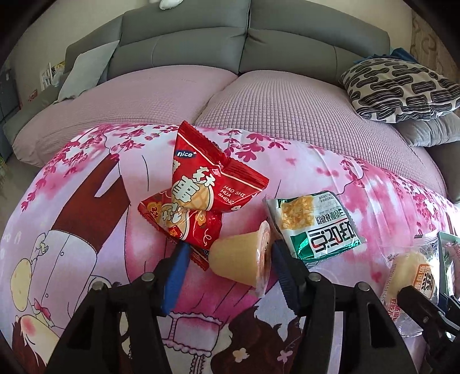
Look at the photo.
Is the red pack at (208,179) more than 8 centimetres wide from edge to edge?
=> no
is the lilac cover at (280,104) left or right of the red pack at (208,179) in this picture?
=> right
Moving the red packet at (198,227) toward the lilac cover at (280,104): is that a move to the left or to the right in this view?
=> right
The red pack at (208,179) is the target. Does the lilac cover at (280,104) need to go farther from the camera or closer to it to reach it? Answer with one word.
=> closer
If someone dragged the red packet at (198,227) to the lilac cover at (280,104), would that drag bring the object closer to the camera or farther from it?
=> farther
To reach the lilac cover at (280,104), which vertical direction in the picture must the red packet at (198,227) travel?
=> up
